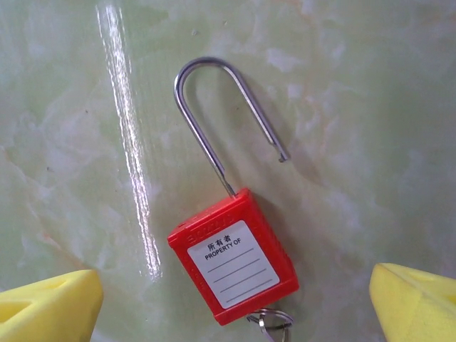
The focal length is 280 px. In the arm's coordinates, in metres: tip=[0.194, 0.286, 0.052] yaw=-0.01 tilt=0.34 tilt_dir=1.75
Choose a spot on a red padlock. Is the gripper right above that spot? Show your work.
Red padlock: at (233, 265)
Going straight down, the gripper lands at: (238, 255)
Error right in the picture ≈ -0.002 m
Error up in the picture ≈ -0.004 m
Picture right, in the arm's axes = (cos(yaw), sin(yaw)) = (cos(-0.01), sin(-0.01)) = (1.000, -0.010)
Picture up, in the arm's axes = (-sin(yaw), cos(yaw)) = (0.010, 1.000)
Move = error right * picture right + error up * picture up = -0.002 * (1.000, -0.010) + (-0.004) * (0.010, 1.000) = (-0.002, -0.004) m
Target = tip + move = (0.194, 0.286) + (-0.002, -0.004) = (0.192, 0.282) m
Distance to move = sqrt((-0.002)^2 + (-0.004)^2) = 0.004 m
Lined up (within 0.02 m)? 0.004 < 0.02, so yes
